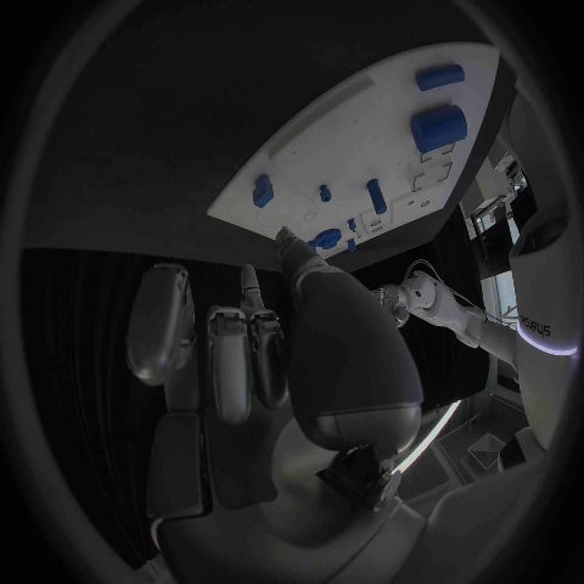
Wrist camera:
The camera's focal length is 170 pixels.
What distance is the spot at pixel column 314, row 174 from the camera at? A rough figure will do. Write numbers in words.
Sixteen centimetres.
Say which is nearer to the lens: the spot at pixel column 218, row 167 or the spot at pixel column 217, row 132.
The spot at pixel column 217, row 132.
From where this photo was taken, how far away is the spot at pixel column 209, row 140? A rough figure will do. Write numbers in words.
Twelve centimetres.
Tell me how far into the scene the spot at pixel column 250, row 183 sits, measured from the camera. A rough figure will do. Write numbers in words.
Seventeen centimetres.
